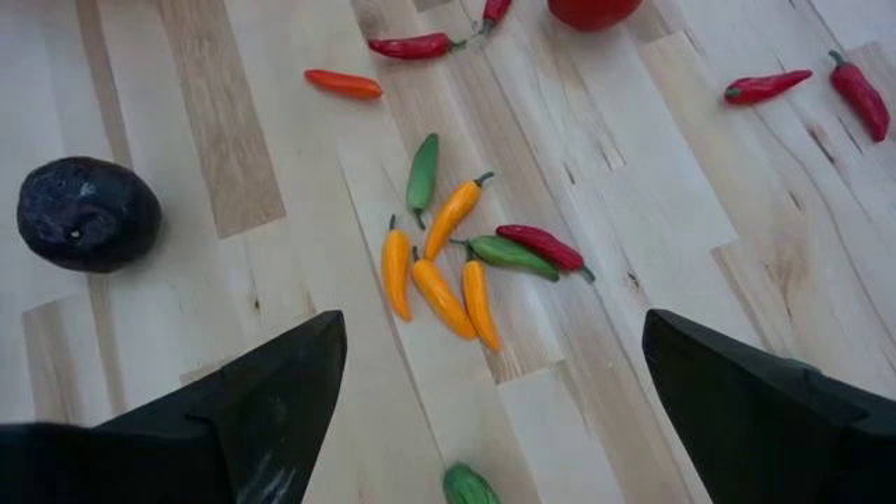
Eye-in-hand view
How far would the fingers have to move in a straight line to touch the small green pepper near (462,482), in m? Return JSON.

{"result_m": 0.166}

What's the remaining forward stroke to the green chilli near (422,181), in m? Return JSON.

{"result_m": 0.188}

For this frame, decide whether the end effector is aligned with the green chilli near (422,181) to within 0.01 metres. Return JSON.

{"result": false}

